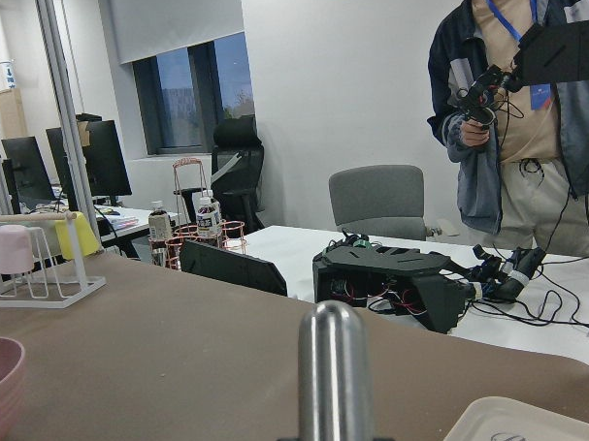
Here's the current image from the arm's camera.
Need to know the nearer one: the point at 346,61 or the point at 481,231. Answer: the point at 481,231
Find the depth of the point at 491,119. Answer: about 1.15 m
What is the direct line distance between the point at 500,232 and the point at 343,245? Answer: about 0.67 m
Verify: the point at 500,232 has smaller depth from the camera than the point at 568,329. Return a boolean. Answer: false
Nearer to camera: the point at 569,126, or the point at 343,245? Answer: the point at 343,245
